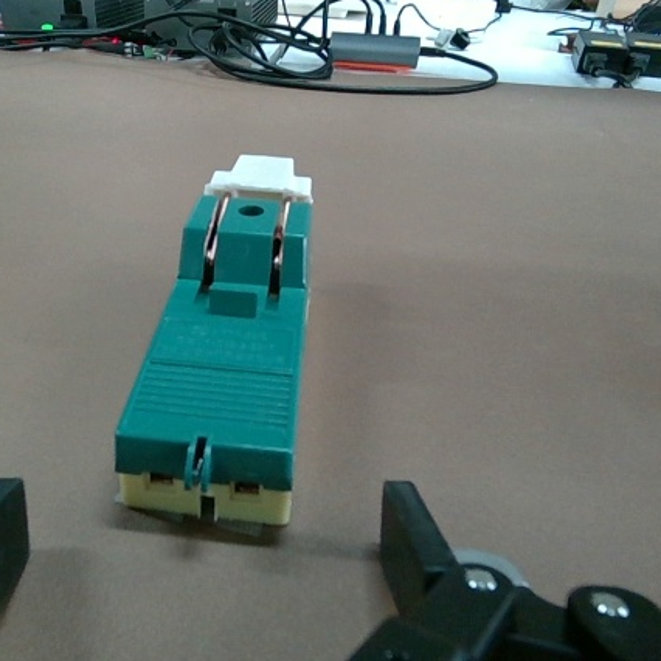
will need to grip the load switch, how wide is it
about 1.7 inches
